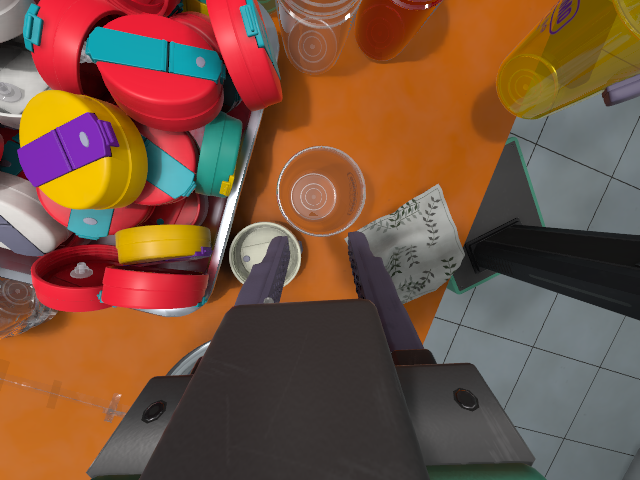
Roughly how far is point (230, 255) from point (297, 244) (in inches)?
3.09

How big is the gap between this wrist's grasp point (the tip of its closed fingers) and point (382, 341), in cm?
13.0

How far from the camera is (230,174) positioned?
0.22 metres

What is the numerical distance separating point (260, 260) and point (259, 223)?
0.169ft

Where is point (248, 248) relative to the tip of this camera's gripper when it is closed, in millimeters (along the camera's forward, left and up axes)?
(131, 88, -7)

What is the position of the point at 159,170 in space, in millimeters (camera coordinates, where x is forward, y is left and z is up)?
(205, 136, 59)

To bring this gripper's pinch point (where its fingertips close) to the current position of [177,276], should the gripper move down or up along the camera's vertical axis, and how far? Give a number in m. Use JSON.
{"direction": "down", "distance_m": 0.028}

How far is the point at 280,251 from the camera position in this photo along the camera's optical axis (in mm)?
144

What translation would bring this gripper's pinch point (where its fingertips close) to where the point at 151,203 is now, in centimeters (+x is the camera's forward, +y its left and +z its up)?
(4.1, 14.5, 3.5)

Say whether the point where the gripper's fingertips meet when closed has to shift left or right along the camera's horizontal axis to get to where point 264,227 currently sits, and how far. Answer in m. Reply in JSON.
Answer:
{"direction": "left", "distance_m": 0.067}

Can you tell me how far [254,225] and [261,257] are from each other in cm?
4.6

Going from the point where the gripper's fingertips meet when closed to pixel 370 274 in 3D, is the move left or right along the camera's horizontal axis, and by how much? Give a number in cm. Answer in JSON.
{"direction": "right", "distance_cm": 2.5}

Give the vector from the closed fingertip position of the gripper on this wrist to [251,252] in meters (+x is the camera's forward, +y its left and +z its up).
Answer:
(0.132, 0.084, -0.012)

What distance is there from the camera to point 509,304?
3.868 feet

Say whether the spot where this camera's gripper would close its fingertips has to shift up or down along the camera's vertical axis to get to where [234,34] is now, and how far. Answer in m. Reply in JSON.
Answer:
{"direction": "up", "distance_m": 0.144}

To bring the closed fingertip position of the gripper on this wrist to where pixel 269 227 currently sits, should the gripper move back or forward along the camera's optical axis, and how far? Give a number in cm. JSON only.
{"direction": "forward", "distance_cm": 12.9}

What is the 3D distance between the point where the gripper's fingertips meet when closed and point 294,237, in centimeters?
12.0

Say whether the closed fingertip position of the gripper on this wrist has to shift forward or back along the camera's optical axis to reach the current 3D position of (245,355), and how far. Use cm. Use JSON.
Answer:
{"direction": "back", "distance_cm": 13.0}

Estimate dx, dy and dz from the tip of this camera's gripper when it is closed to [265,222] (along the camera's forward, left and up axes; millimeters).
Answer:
(111, 62, 24)

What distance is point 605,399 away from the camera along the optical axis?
1316 mm
